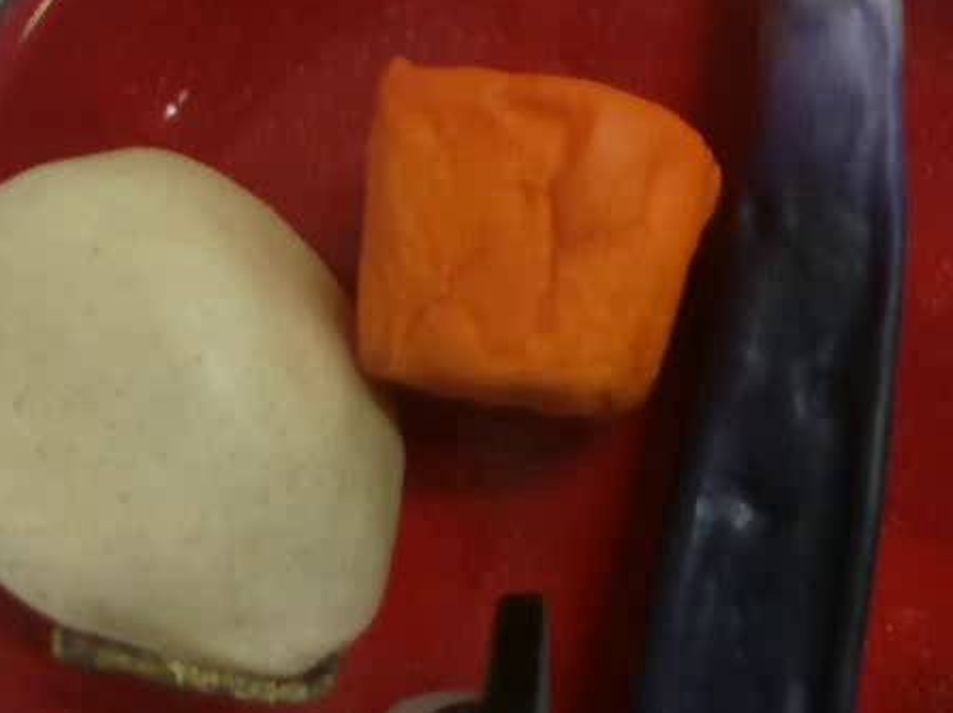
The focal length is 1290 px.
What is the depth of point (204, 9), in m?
0.251
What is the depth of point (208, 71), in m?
0.256
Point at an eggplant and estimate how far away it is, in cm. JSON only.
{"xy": [783, 532], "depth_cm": 20.8}
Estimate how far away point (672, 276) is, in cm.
20.6
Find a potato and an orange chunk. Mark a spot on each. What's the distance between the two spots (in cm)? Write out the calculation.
Potato: pixel (144, 413), depth: about 19.6 cm
Orange chunk: pixel (530, 238), depth: about 19.9 cm
Offset across the image: about 6.4 cm
Depth offset = 19.9 - 19.6 = 0.3 cm
Straight-line distance = sqrt(offset across the image^2 + depth offset^2) = sqrt(6.4^2 + 0.3^2) = 6.4 cm
